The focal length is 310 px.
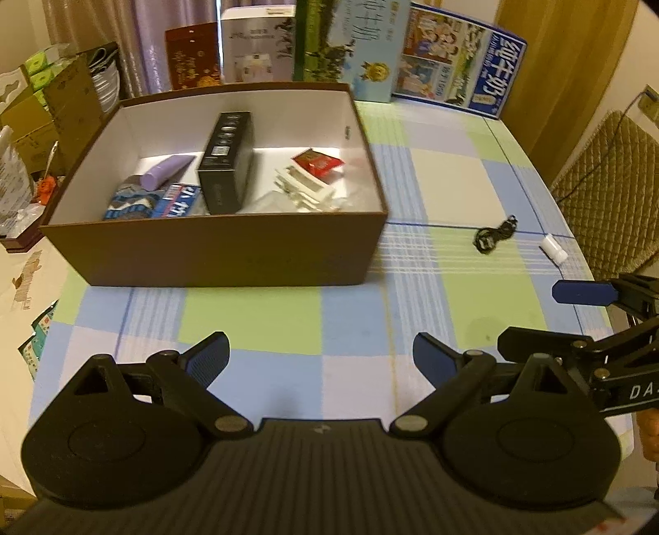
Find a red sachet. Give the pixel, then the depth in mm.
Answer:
[317, 163], 400 mm

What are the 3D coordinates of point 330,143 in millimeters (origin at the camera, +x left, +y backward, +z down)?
(-14, -457, -183)

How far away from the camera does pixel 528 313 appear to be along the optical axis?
32.8cm

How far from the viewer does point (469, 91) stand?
56.0cm

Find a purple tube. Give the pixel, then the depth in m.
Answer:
[166,170], 0.371 m

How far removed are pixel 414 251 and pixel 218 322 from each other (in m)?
0.244

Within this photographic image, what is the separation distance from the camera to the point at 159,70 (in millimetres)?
1187

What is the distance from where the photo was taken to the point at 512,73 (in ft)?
1.619

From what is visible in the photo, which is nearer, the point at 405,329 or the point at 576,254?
the point at 405,329

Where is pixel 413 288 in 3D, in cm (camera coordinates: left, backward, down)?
(-10.5, -34.1, 3.2)

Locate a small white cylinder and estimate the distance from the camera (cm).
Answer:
(553, 249), 36.8 cm

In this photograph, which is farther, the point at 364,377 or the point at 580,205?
the point at 580,205

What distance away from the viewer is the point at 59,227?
210 millimetres

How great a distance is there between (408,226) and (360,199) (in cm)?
9.7

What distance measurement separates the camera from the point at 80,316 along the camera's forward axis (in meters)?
0.281

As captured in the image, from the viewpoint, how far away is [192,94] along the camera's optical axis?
356 mm

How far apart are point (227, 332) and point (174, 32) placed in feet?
1.757

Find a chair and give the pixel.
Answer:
(613, 193)

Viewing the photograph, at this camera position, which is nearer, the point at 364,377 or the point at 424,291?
the point at 364,377

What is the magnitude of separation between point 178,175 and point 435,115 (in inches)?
20.41

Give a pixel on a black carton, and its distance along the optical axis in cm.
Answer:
(224, 164), 31.7 cm

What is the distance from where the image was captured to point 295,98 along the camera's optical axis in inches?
15.08

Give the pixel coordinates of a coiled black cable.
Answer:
[494, 234]
